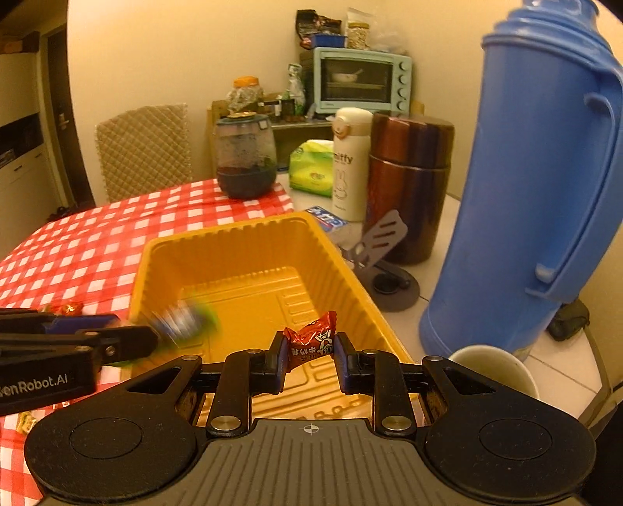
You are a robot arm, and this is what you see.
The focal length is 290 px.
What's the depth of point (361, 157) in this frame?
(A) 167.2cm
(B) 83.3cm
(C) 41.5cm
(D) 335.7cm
C
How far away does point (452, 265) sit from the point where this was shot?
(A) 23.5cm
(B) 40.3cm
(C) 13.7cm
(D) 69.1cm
A
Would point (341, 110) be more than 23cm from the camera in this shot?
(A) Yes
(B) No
A
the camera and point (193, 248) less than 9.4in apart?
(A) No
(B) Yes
A
